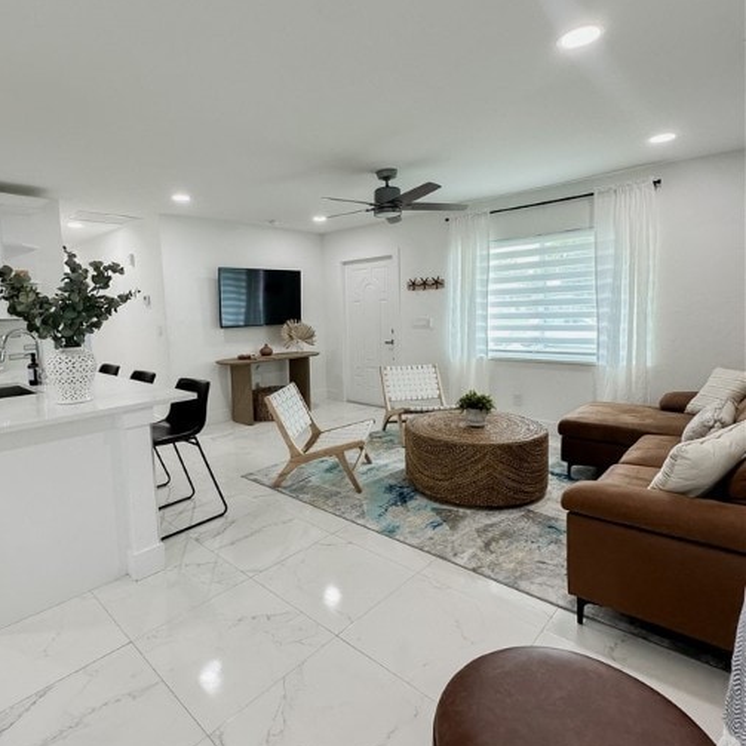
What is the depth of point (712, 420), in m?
2.55
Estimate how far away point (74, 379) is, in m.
2.38
